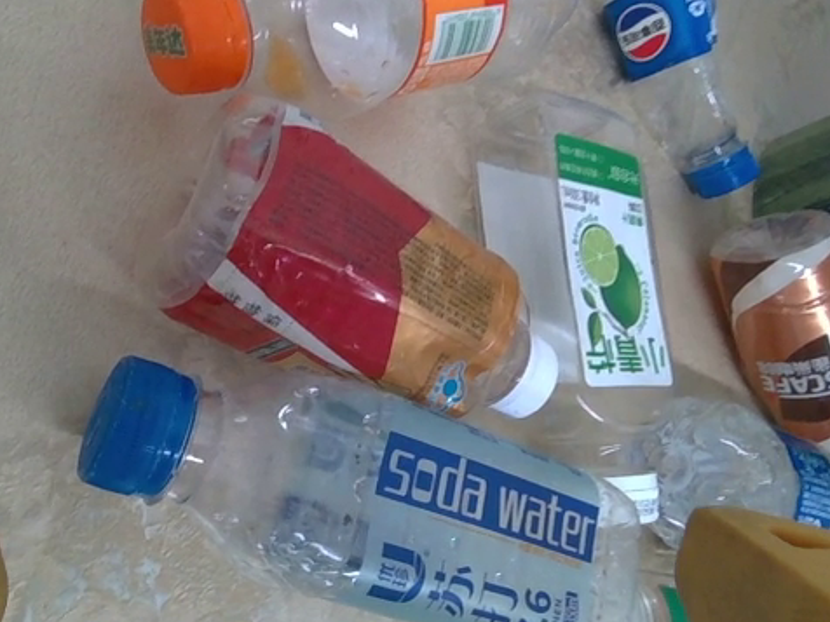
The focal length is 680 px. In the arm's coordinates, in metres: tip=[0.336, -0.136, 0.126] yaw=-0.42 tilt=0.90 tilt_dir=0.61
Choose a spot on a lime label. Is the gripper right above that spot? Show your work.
Lime label: pixel (623, 344)
Where the gripper would land: (110, 516)
Offset right in the picture ≈ 0.162 m
Offset up in the picture ≈ 0.058 m
Picture right, in the arm's axes = (cos(yaw), sin(yaw)) = (cos(-0.42), sin(-0.42)) = (0.913, -0.408)
Picture up, in the arm's axes = (-sin(yaw), cos(yaw)) = (0.408, 0.913)
Move = offset right · picture right + offset up · picture up = 0.162 · (0.913, -0.408) + 0.058 · (0.408, 0.913) = (0.172, -0.013) m
Target = tip + move = (0.336, -0.136) + (0.172, -0.013) = (0.508, -0.149) m
Length of the move = √(0.172² + (-0.013)²) = 0.172 m
Lined up (within 0.02 m)? 0.172 ≥ 0.02, so no
